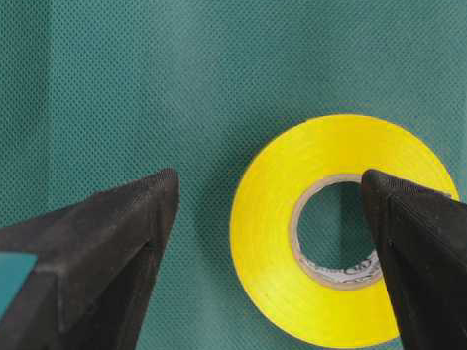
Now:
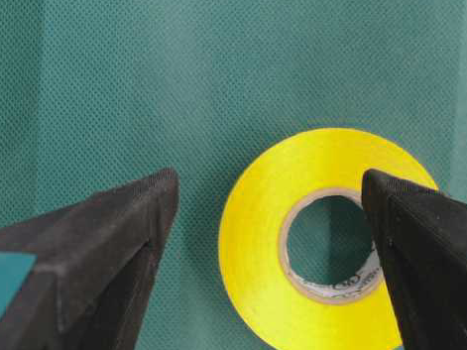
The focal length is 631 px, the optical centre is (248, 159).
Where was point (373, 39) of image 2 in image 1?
[381, 22]
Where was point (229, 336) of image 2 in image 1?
[242, 321]
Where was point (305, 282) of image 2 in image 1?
[316, 267]
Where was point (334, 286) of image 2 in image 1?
[345, 270]
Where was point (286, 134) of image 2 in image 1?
[295, 120]
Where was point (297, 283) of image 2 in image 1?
[308, 268]
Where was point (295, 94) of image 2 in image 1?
[304, 80]
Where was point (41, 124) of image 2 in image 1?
[51, 115]
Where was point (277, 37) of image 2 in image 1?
[284, 22]
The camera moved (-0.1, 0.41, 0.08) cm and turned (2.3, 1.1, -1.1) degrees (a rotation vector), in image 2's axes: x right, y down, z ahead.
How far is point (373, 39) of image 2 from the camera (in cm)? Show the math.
Same point in image 1: (381, 22)
Lens distortion: small
Without the rotation = (381, 22) rotated by (-2.3, -1.1, 1.1) degrees = (370, 51)
Shift in y = 51 - 39 = 12 px
Pixels from centre = 51 - 159 = -108 px
Depth = (focal length · move down - pixels from centre · move ahead) / shift = (631 · 0.41 - (-108) · 0.08) / 12 = (258.71 - (-8.64)) / 12 = 267.35 / 12 = 22.3 cm
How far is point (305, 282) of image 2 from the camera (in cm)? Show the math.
Same point in image 1: (316, 267)
Lens distortion: small
Without the rotation = (316, 267) rotated by (-2.3, -1.1, 1.1) degrees = (302, 294)
Shift in y = 294 - 282 = 12 px
Pixels from centre = 294 - 159 = 135 px
Depth = (focal length · move down - pixels from centre · move ahead) / shift = (631 · 0.41 - 135 · 0.08) / 12 = (258.71 - 10.8) / 12 = 247.91 / 12 = 20.7 cm
